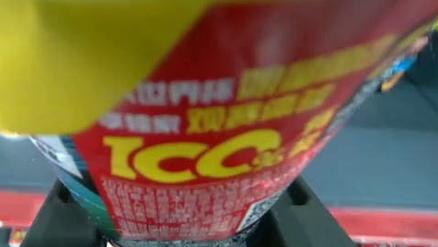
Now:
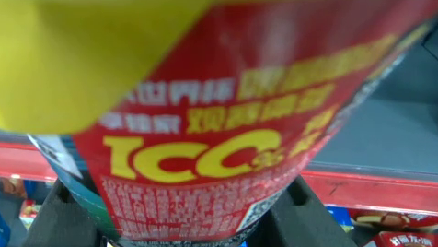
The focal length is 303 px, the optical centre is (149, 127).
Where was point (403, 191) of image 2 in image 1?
[384, 223]
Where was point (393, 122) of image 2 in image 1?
[374, 150]
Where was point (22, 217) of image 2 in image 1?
[12, 243]
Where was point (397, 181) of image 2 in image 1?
[378, 214]
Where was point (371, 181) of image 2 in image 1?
[353, 215]
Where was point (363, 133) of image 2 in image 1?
[345, 164]
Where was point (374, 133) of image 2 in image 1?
[356, 163]
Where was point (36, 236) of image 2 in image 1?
on the gripper
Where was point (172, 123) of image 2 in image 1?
moved
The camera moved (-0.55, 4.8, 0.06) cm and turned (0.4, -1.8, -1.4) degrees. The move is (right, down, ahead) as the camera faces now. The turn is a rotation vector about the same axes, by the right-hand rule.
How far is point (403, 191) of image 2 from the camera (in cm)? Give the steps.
Match in image 1: (384, 223)
Lens distortion: small
Without the rotation = (384, 223) rotated by (-0.4, 1.8, 1.4) degrees = (398, 234)
Shift in y = 234 − 191 = 43 px
Pixels from centre = 234 − 127 = 107 px
Depth = (focal length × move down − pixels from centre × move ahead) ÷ shift = (303 × 4.8 − 107 × 0.06) ÷ 43 = (1454.4 − 6.42) ÷ 43 = 1447.98 ÷ 43 = 33.7 cm
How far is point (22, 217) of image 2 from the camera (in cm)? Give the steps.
Match in image 1: (12, 243)
Lens distortion: small
Without the rotation = (12, 243) rotated by (-0.4, 1.8, 1.4) degrees = (20, 241)
Shift in y = 241 − 217 = 24 px
Pixels from centre = 241 − 127 = 114 px
Depth = (focal length × move down − pixels from centre × move ahead) ÷ shift = (303 × 4.8 − 114 × 0.06) ÷ 24 = (1454.4 − 6.84) ÷ 24 = 1447.56 ÷ 24 = 60.3 cm
